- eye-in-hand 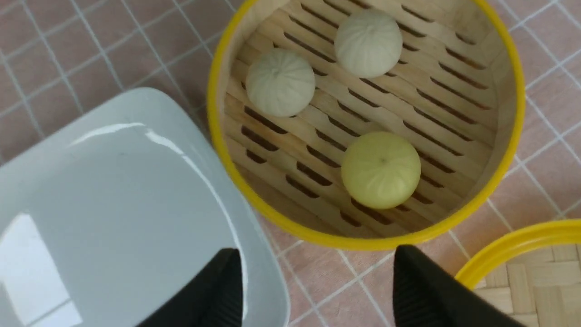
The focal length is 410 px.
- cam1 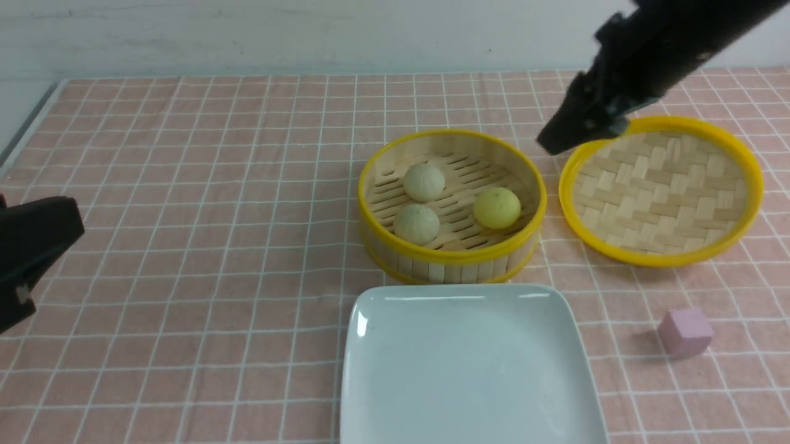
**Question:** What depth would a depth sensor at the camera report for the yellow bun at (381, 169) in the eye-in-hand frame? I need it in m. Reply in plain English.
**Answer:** Its depth is about 0.266 meters.

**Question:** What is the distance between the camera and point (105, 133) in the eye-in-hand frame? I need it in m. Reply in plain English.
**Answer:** I'd say 0.338 meters.

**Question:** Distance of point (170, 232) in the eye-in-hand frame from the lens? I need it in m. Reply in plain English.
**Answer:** Approximately 0.322 meters.

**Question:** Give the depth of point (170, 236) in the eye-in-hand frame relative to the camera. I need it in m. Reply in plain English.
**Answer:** The depth is 0.322 meters.

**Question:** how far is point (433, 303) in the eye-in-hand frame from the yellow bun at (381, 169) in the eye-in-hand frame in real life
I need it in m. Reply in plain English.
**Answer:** About 0.184 meters.

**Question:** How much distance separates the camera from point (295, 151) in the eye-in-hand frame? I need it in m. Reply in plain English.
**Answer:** 0.311 meters or so.

